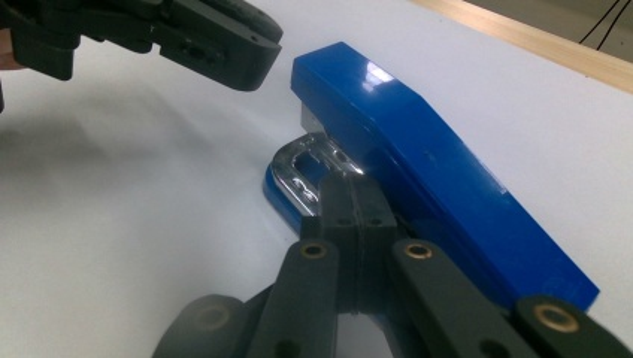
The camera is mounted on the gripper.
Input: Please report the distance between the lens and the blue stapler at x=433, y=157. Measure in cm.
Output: 9.1cm
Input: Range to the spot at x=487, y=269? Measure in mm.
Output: 81mm
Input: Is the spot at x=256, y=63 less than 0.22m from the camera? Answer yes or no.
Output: yes
